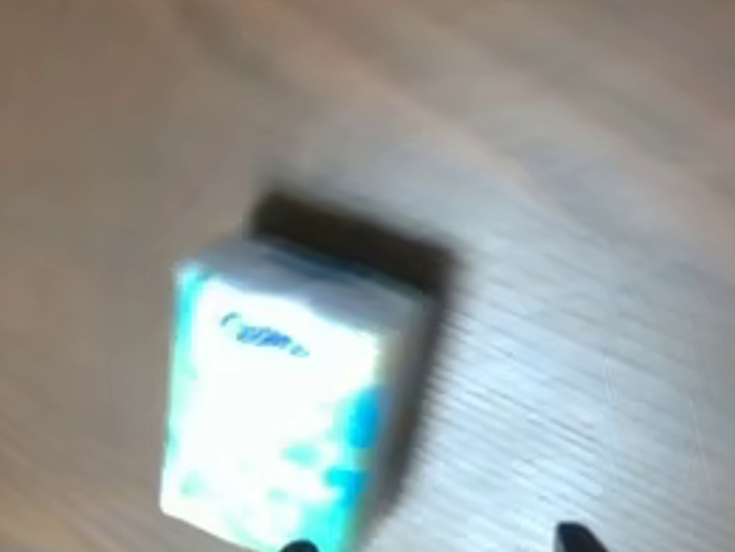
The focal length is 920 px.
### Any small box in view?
Yes.

